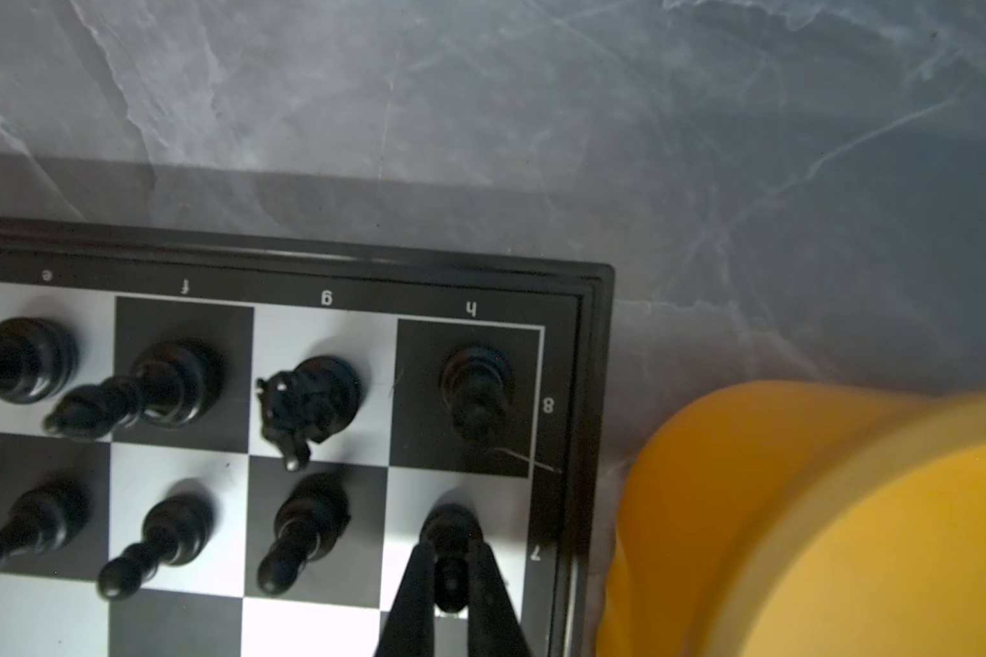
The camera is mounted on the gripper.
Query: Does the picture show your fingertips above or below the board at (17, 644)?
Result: In the picture, the fingertips are above the board at (17, 644).
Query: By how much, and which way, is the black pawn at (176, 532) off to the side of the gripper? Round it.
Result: From here, 6 centimeters to the left.
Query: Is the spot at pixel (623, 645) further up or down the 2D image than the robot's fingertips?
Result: In the 2D image, the spot at pixel (623, 645) appears further down.
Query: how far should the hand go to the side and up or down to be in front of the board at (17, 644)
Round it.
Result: Translate 11 centimeters to the left and 4 centimeters down.
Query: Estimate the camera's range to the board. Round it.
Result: 11 centimeters from the camera.
